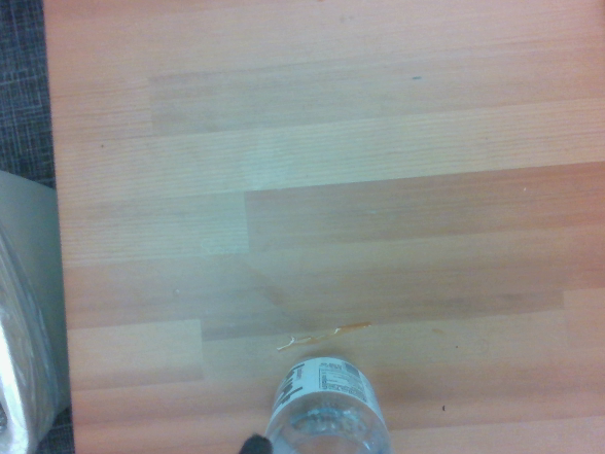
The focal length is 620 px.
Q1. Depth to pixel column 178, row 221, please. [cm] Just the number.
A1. 44

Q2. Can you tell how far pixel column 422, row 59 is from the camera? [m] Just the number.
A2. 0.44

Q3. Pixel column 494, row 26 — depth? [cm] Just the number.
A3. 44

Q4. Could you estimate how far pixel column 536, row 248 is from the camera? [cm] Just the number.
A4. 43

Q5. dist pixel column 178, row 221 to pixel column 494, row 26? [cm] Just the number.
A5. 26

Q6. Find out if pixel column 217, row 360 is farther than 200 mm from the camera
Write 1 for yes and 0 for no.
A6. 1

